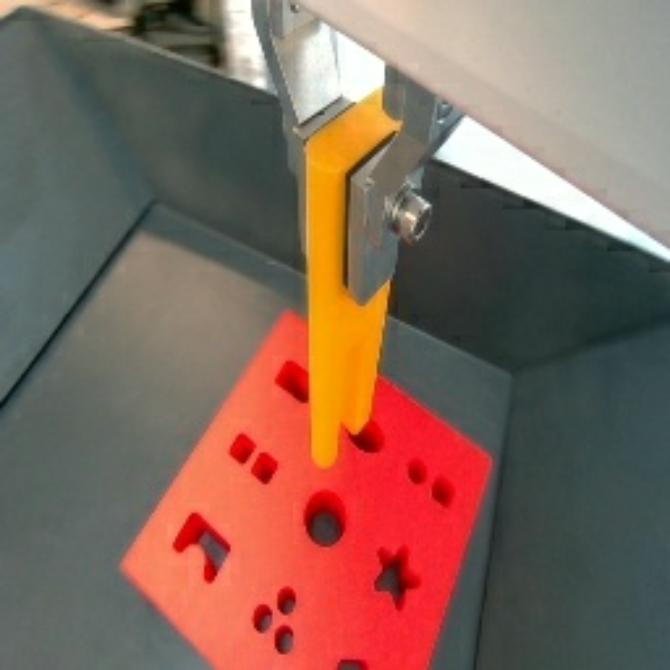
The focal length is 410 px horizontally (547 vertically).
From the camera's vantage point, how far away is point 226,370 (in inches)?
17.82

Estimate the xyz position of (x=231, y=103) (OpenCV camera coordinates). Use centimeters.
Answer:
(-10.4, -19.0, 44.4)

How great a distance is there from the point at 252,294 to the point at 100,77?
272 mm

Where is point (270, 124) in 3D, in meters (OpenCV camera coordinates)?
(-0.061, -0.170, 0.438)

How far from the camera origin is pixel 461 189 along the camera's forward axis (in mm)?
395

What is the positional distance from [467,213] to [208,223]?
32.4 cm

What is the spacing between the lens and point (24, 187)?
1.487ft

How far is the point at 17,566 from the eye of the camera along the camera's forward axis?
1.180 ft

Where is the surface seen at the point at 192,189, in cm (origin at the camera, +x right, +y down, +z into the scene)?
(-17.2, -13.9, 52.0)

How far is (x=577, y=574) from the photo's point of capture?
1.054 feet

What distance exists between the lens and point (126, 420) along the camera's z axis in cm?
42.2

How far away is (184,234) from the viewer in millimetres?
533

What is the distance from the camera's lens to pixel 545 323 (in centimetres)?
42.3

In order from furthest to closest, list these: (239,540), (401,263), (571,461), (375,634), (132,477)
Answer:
(401,263), (132,477), (571,461), (239,540), (375,634)

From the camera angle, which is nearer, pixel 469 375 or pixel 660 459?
pixel 660 459

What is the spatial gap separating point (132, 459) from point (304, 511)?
0.613 feet

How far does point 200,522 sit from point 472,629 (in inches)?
9.77

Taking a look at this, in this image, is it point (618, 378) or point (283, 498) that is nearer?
point (283, 498)

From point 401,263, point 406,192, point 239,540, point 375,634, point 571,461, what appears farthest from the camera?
point 401,263

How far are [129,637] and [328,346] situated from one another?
0.30 meters

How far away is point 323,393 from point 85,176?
1.497 feet

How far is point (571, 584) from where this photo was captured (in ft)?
1.05

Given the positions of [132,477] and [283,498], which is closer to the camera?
[283,498]
